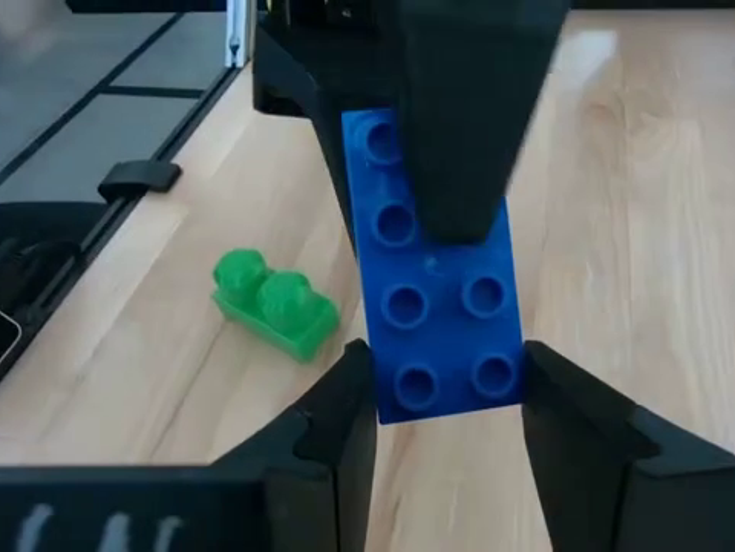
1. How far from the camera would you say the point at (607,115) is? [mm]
~334mm.
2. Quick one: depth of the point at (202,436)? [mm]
~237mm.
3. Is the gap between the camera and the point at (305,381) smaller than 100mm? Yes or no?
No.
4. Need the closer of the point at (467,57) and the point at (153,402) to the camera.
The point at (467,57).
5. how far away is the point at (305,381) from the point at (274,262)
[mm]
~83mm.
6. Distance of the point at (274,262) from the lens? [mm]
~299mm.
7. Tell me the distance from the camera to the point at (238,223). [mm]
~325mm.
